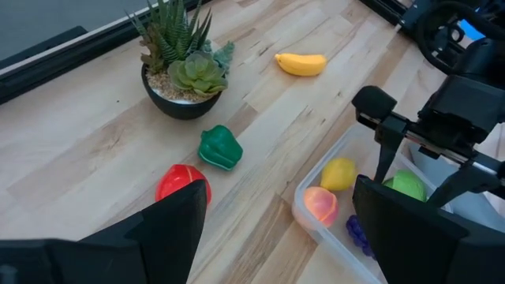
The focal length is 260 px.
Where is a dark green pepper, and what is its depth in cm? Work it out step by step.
Position in the image: (219, 150)
Edge pixels: (201, 136), (240, 156)
Apparent size = √((240 - 201)² + (156 - 136)²) = 44 px
Real size ≈ 5.5 cm
Distance = focal length · real size / apparent size = 260 · 5.5 / 44 = 32.5 cm
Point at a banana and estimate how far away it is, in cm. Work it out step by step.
Position in the image: (302, 65)
Edge pixels: (278, 64), (325, 65)
Apparent size = √((325 - 278)² + (65 - 64)²) = 47 px
Real size ≈ 8.4 cm
Distance = focal length · real size / apparent size = 260 · 8.4 / 47 = 46.5 cm
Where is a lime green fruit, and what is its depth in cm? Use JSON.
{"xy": [404, 182], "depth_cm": 28.0}
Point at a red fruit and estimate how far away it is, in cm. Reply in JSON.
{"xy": [183, 173], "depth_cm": 27.8}
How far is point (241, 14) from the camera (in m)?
0.49
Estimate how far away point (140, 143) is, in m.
0.33
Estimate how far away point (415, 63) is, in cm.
58.0
